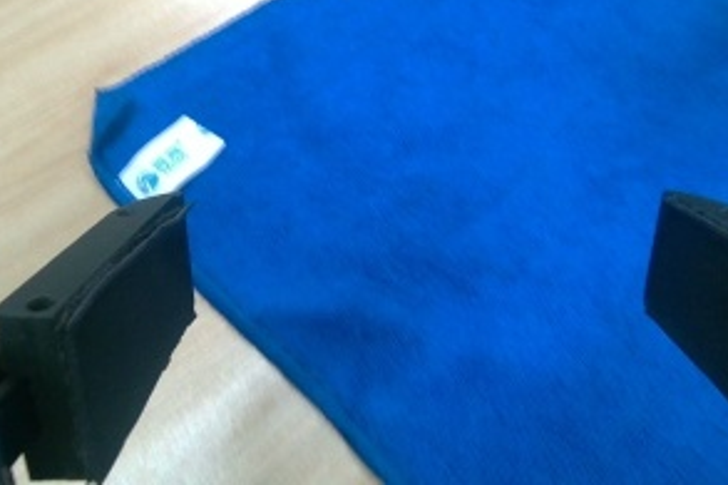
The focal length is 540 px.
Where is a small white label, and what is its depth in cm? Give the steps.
Location: (182, 150)
Edges: (131, 190), (208, 131)
Size in pixels = sqrt((208 - 131)^2 + (190 - 131)^2) = 97 px
Actual size: about 3.4 cm
Distance = focal length * actual size / size in pixels = 540 * 3.4 / 97 = 18.9 cm
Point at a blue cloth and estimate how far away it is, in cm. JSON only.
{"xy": [540, 65], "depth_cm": 22.7}
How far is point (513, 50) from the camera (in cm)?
23.1
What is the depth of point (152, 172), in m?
0.187
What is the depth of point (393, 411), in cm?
15.4
